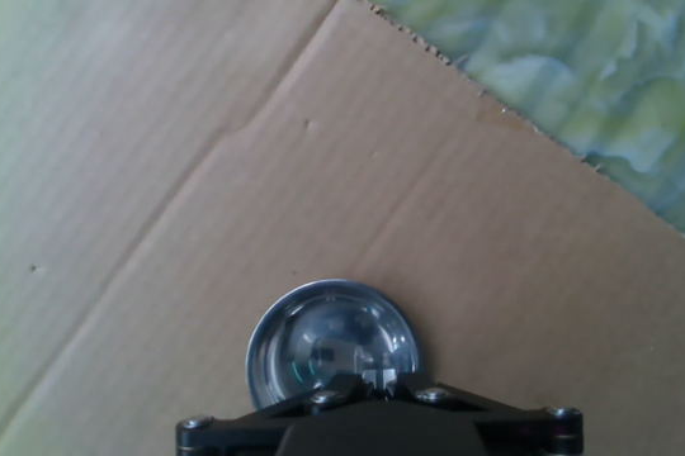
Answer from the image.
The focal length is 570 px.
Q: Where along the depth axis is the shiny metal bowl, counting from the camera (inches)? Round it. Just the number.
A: 10
